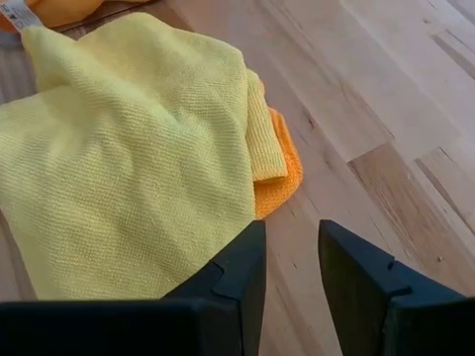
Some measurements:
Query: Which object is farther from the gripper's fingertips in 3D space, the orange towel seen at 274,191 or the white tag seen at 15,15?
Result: the white tag
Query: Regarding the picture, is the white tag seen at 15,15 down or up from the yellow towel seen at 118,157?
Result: up
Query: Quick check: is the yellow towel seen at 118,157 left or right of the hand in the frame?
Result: left
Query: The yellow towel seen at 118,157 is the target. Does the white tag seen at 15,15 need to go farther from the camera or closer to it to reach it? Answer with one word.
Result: closer
